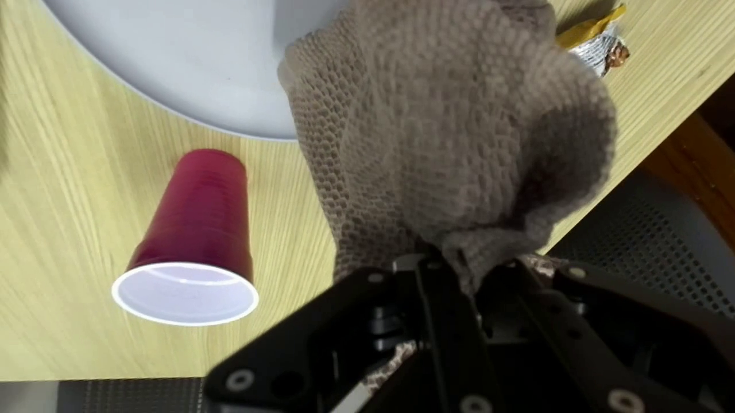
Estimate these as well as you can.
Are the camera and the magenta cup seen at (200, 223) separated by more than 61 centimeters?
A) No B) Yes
A
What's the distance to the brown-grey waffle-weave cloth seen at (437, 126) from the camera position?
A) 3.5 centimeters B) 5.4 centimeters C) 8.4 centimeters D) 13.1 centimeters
D
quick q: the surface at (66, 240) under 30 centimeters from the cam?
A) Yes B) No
B
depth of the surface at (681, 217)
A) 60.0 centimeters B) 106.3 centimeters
A
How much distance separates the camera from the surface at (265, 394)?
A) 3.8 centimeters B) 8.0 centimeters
B
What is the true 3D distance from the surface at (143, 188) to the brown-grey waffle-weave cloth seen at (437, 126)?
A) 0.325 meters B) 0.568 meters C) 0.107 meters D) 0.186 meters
A
